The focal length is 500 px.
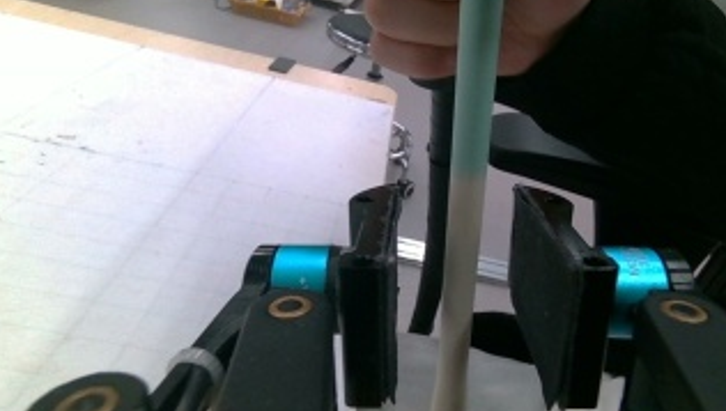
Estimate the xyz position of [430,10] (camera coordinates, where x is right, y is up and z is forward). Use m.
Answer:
(0.023, 0.065, 0.162)

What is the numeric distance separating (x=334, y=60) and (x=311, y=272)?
2506mm

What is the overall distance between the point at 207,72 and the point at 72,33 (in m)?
0.134

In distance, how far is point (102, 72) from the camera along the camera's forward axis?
42.6 cm

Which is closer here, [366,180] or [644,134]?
[644,134]

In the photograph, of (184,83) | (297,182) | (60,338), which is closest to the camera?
(60,338)

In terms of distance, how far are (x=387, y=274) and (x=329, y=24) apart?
140.9cm

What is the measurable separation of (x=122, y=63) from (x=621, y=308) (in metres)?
0.470

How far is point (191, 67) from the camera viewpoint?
472 mm

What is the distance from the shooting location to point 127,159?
32.8cm

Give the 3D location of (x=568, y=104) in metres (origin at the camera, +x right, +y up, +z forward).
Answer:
(0.097, 0.048, 0.226)

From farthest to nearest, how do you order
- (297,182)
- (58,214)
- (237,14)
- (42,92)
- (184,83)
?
(237,14) > (184,83) > (42,92) > (297,182) > (58,214)

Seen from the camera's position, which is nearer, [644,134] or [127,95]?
[644,134]

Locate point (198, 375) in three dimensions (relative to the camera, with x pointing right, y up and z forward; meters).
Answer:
(-0.021, -0.022, 0.066)

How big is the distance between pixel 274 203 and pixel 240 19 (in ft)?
8.842

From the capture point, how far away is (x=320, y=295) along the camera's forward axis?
0.073 metres

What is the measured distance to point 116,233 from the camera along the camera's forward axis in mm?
270

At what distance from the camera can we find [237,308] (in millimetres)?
80

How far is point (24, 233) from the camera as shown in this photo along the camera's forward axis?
25.8cm

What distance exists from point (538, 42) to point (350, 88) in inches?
13.49

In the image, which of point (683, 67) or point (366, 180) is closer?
point (683, 67)

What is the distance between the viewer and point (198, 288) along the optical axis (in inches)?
9.75

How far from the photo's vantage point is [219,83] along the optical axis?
45.3 cm
